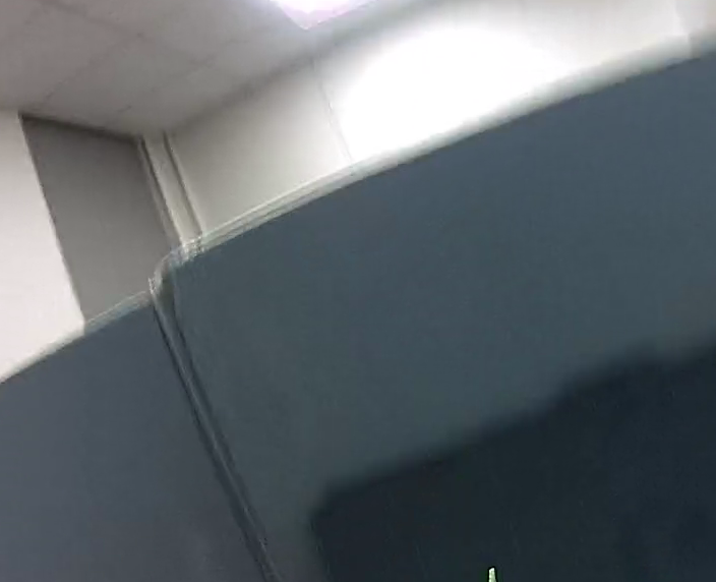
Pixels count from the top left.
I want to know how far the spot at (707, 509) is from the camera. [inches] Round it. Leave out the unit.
7
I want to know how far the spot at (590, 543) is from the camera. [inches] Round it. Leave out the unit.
8
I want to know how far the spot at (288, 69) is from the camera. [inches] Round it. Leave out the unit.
160
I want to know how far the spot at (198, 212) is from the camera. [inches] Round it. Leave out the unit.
165
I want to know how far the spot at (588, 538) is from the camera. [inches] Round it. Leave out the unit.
8
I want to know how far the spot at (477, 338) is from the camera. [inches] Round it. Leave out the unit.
9
